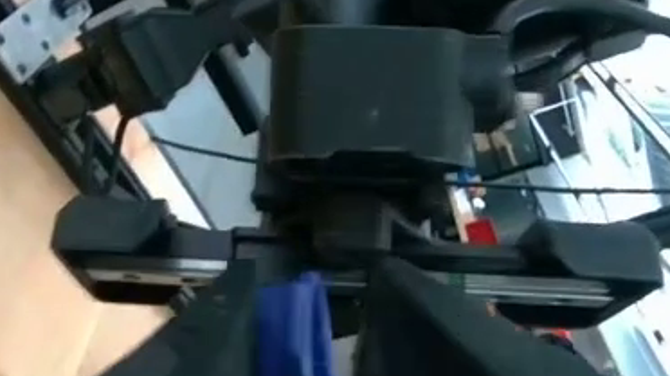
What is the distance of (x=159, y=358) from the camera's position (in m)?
0.064

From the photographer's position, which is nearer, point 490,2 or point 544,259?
point 544,259

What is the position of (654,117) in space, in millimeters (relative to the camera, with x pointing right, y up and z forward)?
(2219, 493, 4379)

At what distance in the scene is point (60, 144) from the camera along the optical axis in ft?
1.709

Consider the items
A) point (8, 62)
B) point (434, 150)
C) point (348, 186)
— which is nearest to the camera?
point (434, 150)

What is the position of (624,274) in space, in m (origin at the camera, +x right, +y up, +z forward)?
(0.082, -0.025, 0.177)

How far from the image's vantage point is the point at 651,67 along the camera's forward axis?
436.3 centimetres

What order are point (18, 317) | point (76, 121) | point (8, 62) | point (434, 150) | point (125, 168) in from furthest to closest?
point (125, 168), point (76, 121), point (8, 62), point (18, 317), point (434, 150)

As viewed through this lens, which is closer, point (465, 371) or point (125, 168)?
point (465, 371)

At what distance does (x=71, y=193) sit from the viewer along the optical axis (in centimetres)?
53.5

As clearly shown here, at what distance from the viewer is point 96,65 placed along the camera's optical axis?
493mm

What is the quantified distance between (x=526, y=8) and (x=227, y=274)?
0.141 m

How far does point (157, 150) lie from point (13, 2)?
0.830 ft

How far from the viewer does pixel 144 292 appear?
0.202 metres

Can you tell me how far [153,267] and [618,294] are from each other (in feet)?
0.466

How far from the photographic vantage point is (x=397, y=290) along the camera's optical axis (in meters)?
0.093

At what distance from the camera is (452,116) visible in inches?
5.59

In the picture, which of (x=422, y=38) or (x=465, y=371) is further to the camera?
(x=422, y=38)

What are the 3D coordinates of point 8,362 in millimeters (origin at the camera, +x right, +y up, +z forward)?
(-242, -130, 403)

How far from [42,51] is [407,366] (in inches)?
21.46

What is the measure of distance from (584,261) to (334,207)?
0.242 feet

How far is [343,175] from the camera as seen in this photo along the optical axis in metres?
0.158

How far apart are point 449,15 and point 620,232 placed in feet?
0.301
